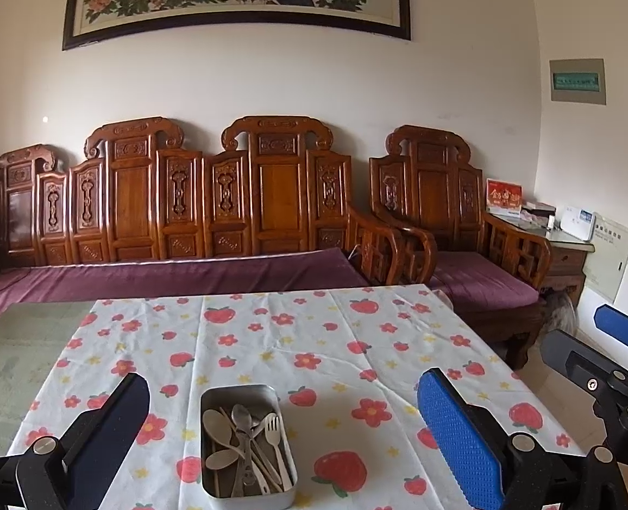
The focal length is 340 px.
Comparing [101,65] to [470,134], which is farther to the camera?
[470,134]

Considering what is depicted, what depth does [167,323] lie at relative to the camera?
0.75 metres

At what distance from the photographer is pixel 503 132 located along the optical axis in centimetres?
173.4

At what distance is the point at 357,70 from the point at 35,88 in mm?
1709

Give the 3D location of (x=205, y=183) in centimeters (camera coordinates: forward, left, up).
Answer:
(145.7, 49.4, 33.7)

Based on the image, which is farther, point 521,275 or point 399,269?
point 521,275

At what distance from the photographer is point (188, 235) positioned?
1.47 m

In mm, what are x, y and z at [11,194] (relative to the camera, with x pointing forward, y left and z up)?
(1231, 1611, 375)

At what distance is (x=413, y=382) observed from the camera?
0.61m

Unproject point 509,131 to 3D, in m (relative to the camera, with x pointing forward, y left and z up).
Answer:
(1.739, -1.235, 0.793)

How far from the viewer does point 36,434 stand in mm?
363

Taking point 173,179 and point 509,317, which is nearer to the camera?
point 509,317

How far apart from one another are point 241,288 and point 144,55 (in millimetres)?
1239

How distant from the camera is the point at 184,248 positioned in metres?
1.47

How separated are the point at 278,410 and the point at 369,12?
178.4cm

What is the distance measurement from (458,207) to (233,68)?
1358mm

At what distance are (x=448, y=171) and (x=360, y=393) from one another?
1.46m

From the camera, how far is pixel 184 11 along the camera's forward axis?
3.976 ft

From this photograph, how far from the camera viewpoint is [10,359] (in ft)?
1.69

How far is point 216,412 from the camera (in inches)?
18.65

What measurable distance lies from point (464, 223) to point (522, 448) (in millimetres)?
1850

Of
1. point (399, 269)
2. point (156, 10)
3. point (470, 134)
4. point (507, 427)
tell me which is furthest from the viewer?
point (470, 134)

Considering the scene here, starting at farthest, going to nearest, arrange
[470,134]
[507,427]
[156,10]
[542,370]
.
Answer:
[470,134]
[542,370]
[156,10]
[507,427]
